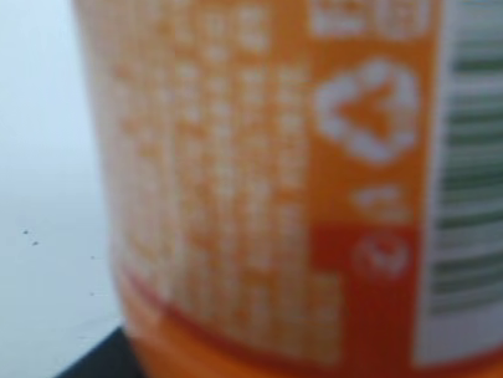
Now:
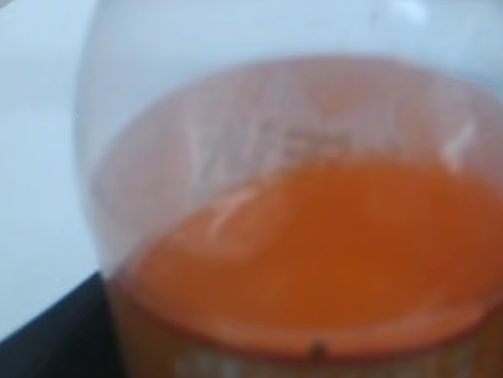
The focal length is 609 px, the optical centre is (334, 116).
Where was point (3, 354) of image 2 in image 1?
on the gripper
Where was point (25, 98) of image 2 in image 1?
[12, 37]
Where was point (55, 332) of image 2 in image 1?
on the gripper
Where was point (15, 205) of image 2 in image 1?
out of view
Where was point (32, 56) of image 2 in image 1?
out of view
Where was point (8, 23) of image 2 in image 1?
out of view
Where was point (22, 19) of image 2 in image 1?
out of view
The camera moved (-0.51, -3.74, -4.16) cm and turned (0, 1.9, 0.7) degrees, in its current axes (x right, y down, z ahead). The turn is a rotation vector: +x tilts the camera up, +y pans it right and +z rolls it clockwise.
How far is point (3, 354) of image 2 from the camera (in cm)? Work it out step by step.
Match in image 1: it moves with the camera, so can't triangulate
Estimated depth ≈ 7.8 cm
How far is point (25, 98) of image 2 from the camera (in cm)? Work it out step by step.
Match in image 1: (12, 37)
Lens distortion: small
Without the rotation = (12, 37) rotated by (0, -1.9, -0.7) degrees = (-15, 40)
Shift in y = 40 − 98 = -58 px
Pixels from centre = 40 − 116 = -76 px
Depth = (focal length × move down − pixels from centre × move ahead) ÷ shift = (609 × (-3.74) − (-76) × (-4.16)) ÷ (-58) = (-2277.66 − 316.16) ÷ (-58) = -2593.82 ÷ (-58) = 44.7 cm
